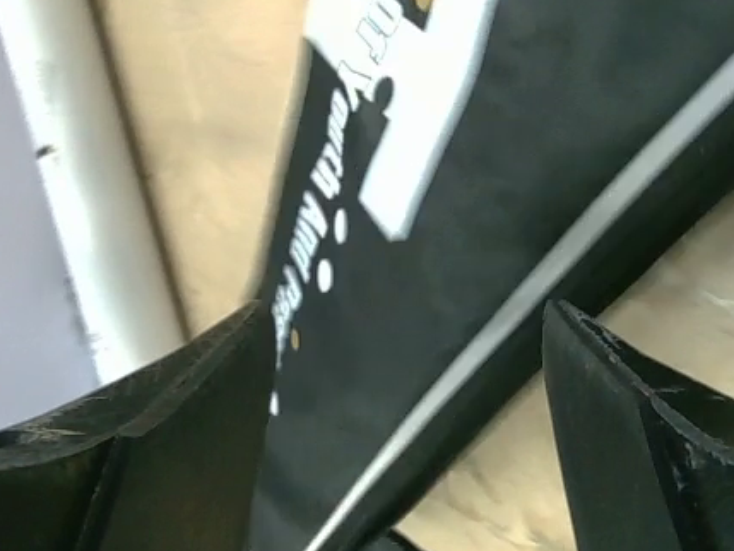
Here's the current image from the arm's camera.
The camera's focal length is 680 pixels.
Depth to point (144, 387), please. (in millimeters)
~97 mm
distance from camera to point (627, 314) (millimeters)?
~225 mm
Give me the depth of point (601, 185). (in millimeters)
~164 mm
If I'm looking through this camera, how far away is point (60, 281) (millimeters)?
~753 mm
